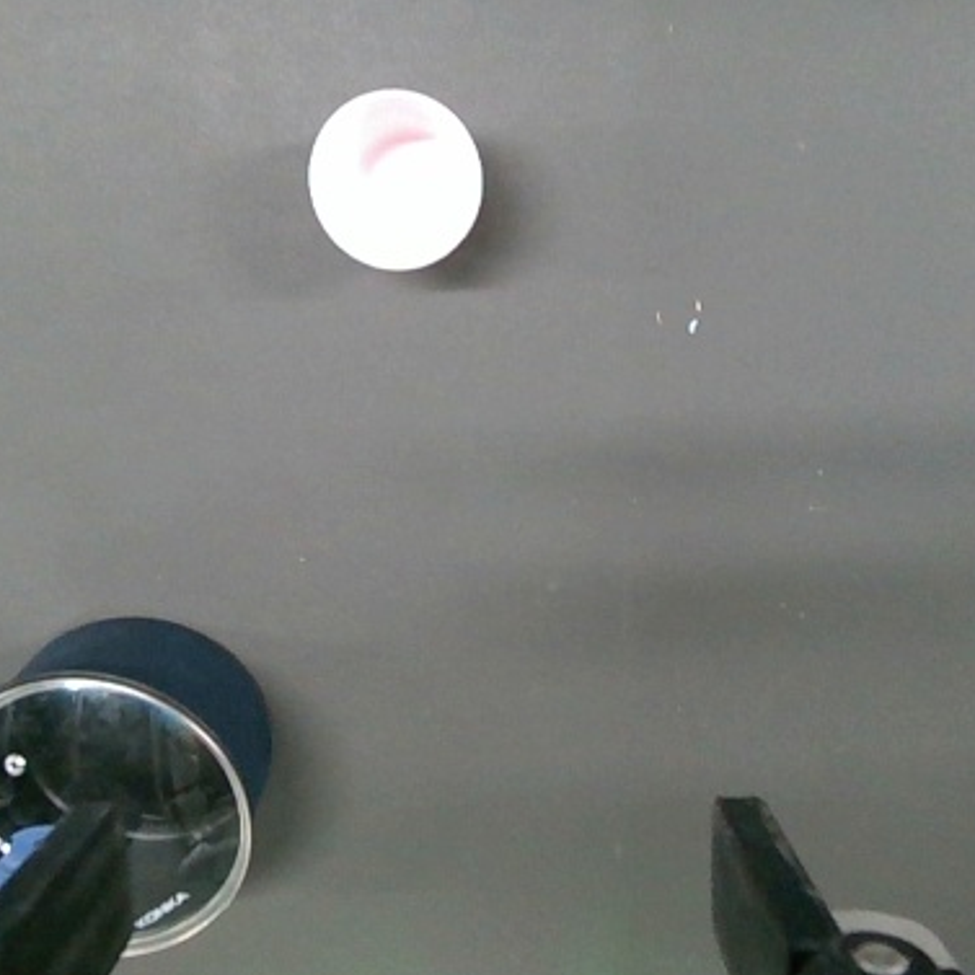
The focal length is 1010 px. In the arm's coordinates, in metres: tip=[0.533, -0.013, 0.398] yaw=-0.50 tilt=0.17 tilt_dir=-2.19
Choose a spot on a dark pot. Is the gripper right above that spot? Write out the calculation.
Dark pot: at (182, 663)
Where the gripper would land: (481, 417)
Error right in the picture ≈ -0.168 m
Error up in the picture ≈ -0.130 m
Picture right, in the arm's axes = (cos(yaw), sin(yaw)) = (cos(-0.50), sin(-0.50)) = (0.878, -0.479)
Picture up, in the arm's axes = (-sin(yaw), cos(yaw)) = (0.479, 0.878)
Move = error right × picture right + error up × picture up = -0.168 × (0.878, -0.479) + (-0.130) × (0.479, 0.878) = (-0.210, -0.034) m
Goal = tip + move = (0.533, -0.013) + (-0.210, -0.034) = (0.323, -0.047) m
Length of the move = √((-0.210)² + (-0.034)²) = 0.213 m
Lined up (within 0.02 m)? 0.213 ≥ 0.02, so no
